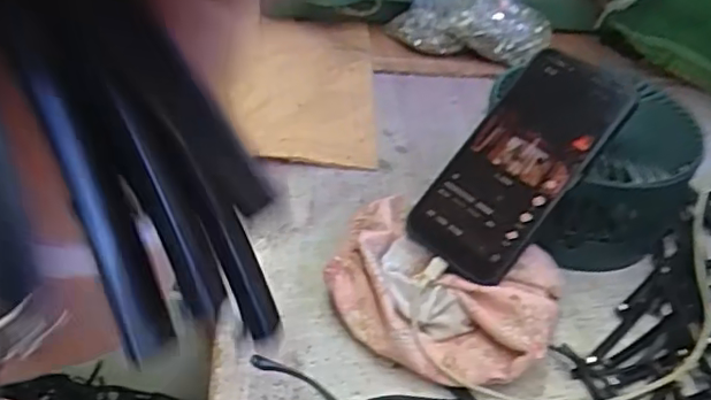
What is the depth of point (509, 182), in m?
0.452
